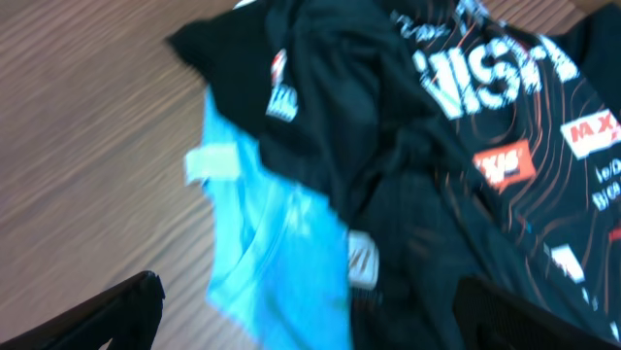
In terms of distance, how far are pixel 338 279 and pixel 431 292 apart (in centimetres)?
6.4

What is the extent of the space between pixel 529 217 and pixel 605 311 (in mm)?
75

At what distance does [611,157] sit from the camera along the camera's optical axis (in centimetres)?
22.6

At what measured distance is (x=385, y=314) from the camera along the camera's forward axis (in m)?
0.219

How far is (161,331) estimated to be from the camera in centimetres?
23.0

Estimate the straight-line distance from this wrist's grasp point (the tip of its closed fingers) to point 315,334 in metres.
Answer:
0.151

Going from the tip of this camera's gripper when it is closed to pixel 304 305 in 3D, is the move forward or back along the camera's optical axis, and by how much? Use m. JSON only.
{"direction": "forward", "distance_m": 0.132}

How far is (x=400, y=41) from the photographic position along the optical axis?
23.7cm

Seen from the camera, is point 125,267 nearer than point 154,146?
Yes

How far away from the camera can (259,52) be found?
0.823 ft

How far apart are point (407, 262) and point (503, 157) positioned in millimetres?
99

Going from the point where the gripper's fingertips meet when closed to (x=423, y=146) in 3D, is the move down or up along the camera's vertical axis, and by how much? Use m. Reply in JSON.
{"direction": "up", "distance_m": 0.054}

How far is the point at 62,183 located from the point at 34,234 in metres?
0.044

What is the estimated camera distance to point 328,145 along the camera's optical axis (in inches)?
9.18

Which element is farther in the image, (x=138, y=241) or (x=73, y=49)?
(x=73, y=49)

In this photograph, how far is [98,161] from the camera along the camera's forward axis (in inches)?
10.17

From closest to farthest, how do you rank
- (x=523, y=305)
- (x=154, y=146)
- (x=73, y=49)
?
1. (x=523, y=305)
2. (x=154, y=146)
3. (x=73, y=49)

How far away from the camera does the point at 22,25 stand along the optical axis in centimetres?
28.7

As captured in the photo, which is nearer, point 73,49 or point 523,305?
point 523,305

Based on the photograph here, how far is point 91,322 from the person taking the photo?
6.5 centimetres

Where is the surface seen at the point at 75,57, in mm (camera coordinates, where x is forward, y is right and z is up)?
(279, -209, 104)

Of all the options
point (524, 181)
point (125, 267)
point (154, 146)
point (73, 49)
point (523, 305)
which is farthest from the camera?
point (73, 49)

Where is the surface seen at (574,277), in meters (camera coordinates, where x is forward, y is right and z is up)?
(0.208, 0.178, -0.069)

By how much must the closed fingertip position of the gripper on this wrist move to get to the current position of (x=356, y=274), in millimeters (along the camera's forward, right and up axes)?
(131, 35, -37)

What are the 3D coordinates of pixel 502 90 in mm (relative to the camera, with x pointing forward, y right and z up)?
(227, 141, 60)

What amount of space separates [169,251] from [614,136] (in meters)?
0.343

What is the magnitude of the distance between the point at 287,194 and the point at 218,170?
0.059 meters
